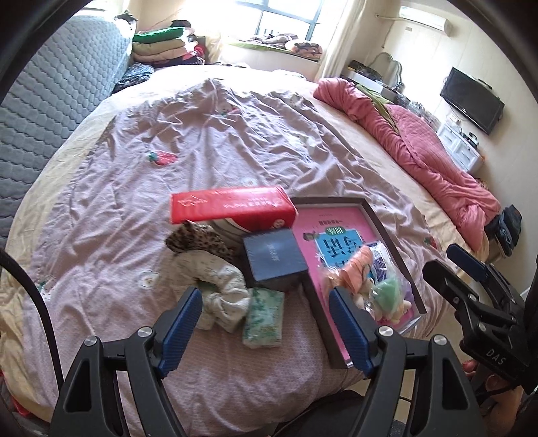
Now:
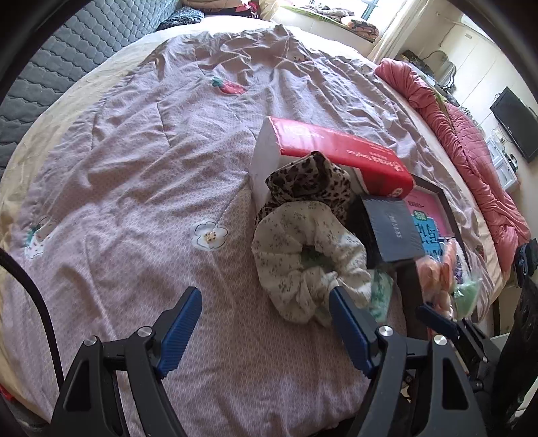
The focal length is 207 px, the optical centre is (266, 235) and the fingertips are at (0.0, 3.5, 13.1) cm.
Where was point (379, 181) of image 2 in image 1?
[255, 221]
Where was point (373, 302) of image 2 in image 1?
[253, 311]
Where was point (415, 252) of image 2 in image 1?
[295, 269]
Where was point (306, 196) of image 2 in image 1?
[191, 247]
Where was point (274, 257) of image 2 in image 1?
[180, 288]
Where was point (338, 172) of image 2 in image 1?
[201, 230]
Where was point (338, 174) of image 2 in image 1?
[202, 230]
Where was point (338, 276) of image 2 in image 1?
[220, 295]
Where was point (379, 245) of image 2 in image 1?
[253, 270]
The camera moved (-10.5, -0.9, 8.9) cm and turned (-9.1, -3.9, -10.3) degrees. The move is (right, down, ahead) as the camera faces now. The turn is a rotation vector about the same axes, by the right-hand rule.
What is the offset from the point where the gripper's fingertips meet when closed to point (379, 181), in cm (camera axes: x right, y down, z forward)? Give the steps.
Same point in image 1: (255, 221)
Lens distortion: too large to triangulate
Depth ≈ 18.4 cm
Right of the camera ≈ 11.6 cm
Down from the camera ≈ -5.5 cm
Offset = (right, down, depth) − fingertips = (11.6, -5.5, 18.4) − (0.0, 3.5, 13.1) = (11.6, -9.0, 5.3) cm
Is that point where the fingertips would close? no
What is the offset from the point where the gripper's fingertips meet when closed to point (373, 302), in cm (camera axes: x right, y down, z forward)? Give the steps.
Same point in image 1: (253, 311)
Lens distortion: too large to triangulate
Depth ≈ 15.6 cm
Right of the camera ≈ 9.3 cm
Down from the camera ≈ 5.9 cm
Offset = (right, down, depth) − fingertips = (9.3, 5.9, 15.6) − (0.0, 3.5, 13.1) = (9.3, 2.4, 2.5) cm
Is that point where the fingertips would close? no
